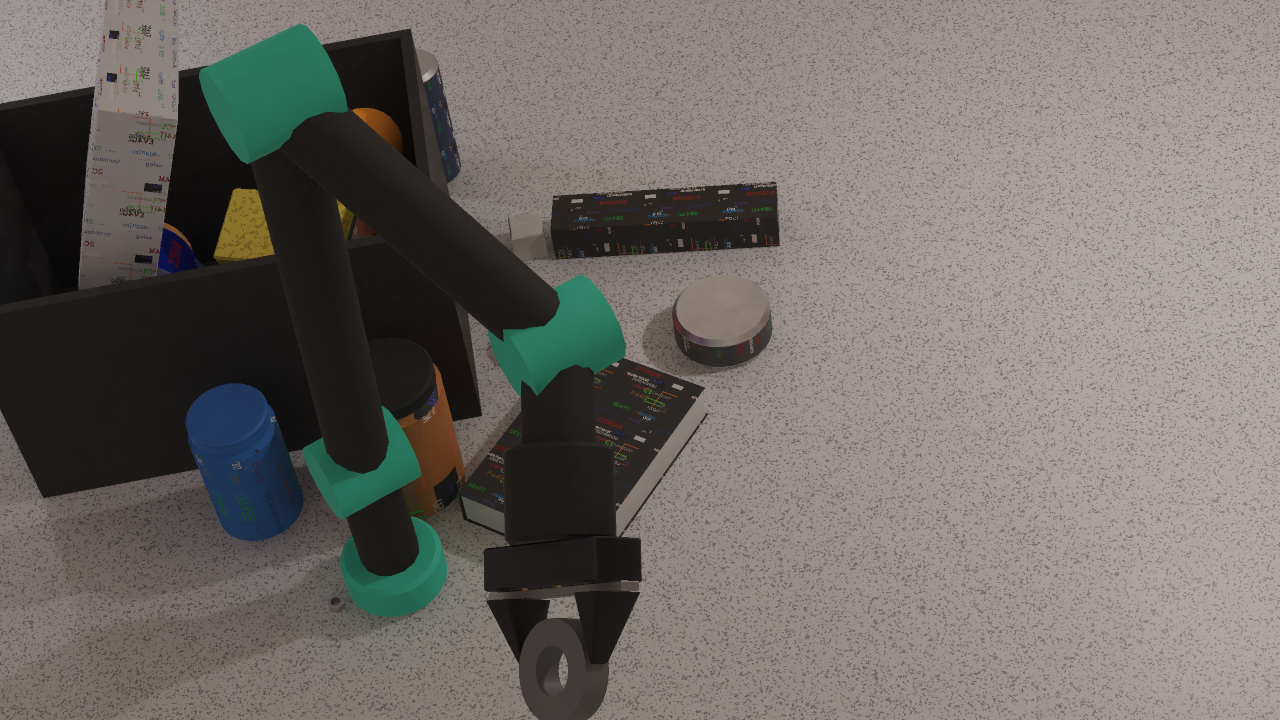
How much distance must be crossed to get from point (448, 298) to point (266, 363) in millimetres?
161

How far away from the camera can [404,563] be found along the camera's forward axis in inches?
68.61

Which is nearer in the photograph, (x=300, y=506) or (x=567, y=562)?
(x=567, y=562)

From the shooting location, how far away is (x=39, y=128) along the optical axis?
6.291 ft

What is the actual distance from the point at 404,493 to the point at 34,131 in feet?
1.542

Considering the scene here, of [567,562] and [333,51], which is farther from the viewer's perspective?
[333,51]

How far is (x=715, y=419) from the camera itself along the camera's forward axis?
6.121 ft

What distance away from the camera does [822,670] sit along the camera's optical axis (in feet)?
5.525

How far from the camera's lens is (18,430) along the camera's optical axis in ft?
5.983

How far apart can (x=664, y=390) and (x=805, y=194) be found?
0.959 feet

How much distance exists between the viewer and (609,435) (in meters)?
1.821

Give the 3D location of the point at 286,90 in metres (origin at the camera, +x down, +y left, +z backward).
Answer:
(-0.160, 0.210, -1.316)

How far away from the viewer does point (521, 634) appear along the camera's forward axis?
142.8 cm

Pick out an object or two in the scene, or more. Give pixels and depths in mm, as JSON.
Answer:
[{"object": "can", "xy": [722, 321], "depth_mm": 1893}]

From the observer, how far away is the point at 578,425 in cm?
140.9

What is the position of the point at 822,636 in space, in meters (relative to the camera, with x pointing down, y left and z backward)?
(0.213, -0.141, -1.705)

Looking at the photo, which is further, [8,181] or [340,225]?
[8,181]

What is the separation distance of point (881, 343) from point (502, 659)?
43.9 cm
